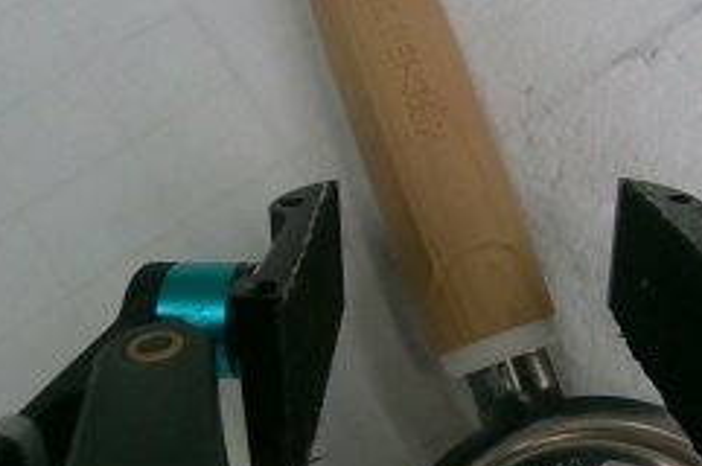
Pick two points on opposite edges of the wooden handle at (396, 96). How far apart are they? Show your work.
True size ~ 2.2 cm
Edges: (349, 114), (463, 72)
Size in the image = sqrt((463 - 349)**2 + (114 - 72)**2) = 121 px
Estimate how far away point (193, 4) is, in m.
0.128
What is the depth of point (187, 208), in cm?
11.8
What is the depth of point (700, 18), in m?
0.132
